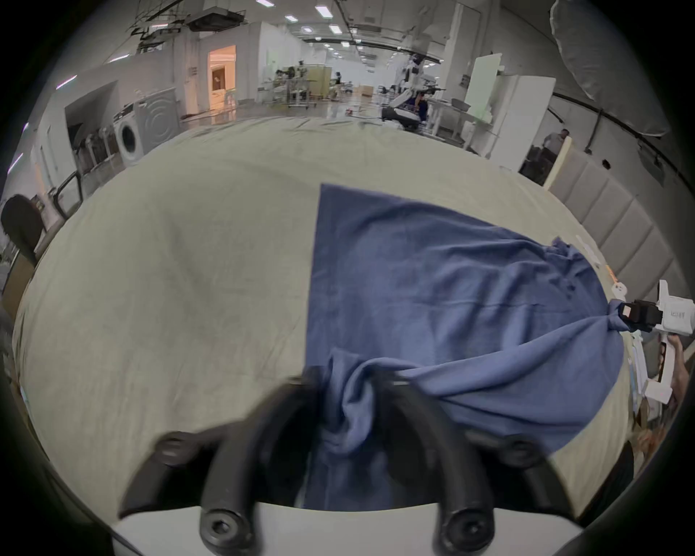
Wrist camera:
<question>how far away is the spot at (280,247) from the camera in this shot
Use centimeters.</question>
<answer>Depth: 17.5 centimeters.</answer>
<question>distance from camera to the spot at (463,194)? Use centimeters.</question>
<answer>I'd say 31.5 centimeters.</answer>
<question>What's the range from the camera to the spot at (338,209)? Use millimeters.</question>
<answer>About 203 millimeters.</answer>
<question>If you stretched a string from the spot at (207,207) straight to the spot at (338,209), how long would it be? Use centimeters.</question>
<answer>Straight line: 16.1 centimeters.</answer>
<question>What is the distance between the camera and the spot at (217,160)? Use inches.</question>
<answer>Looks like 11.8 inches.</answer>
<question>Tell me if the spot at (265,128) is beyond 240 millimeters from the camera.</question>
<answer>Yep.</answer>
